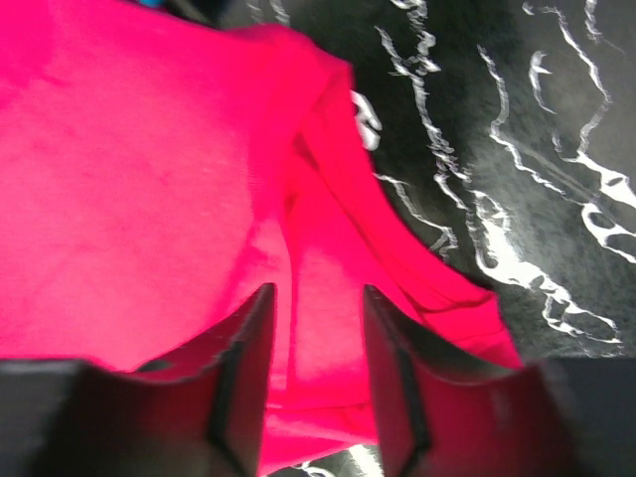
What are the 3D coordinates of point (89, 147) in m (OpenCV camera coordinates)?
(-0.153, -0.063, 0.254)

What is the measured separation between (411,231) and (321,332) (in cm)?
8.9

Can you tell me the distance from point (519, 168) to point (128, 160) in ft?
0.758

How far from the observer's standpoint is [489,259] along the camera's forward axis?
0.214 meters

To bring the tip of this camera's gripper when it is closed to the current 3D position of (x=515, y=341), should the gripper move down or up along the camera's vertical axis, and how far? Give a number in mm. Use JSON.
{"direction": "down", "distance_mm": 39}

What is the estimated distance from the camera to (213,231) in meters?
0.251

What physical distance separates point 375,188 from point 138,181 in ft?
0.506

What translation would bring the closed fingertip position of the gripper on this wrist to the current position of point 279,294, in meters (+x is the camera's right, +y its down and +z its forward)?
(-0.025, 0.013, 0.094)

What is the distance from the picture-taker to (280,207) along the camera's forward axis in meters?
0.229

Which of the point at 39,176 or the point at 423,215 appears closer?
the point at 423,215

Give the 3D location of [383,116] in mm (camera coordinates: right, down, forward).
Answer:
(32, -66, 202)

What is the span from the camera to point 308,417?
0.896 feet

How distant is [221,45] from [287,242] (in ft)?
0.356

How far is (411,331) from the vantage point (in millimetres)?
97

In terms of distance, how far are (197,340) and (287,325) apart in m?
0.159

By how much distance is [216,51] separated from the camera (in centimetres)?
18.5

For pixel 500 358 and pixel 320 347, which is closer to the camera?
pixel 500 358

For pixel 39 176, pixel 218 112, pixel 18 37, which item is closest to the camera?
pixel 218 112

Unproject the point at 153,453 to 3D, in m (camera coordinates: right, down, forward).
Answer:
(-0.022, 0.028, 0.051)

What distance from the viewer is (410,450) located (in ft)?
0.232

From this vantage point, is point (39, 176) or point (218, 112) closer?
point (218, 112)

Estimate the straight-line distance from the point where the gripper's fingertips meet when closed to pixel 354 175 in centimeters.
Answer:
8.9

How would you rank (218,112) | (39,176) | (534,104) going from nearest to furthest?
(534,104) → (218,112) → (39,176)

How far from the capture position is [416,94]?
0.194 meters

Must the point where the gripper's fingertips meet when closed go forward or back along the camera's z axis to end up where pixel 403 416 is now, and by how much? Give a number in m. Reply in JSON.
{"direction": "back", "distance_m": 0.072}

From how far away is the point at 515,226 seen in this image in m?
0.204

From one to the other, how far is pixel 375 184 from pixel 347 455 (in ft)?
0.696
